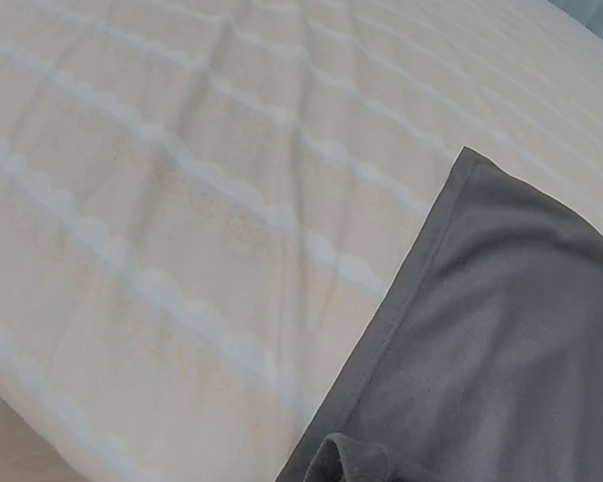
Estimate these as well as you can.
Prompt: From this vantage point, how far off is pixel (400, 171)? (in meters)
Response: 0.263 meters from the camera.

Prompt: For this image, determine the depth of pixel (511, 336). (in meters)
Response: 0.191 meters from the camera.

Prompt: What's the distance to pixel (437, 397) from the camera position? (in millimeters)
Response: Approximately 165 millimeters.

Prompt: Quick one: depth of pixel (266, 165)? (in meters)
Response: 0.242 meters.

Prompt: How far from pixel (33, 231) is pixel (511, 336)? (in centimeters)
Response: 28.5 centimeters or so.

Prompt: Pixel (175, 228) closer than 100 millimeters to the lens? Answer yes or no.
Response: No.

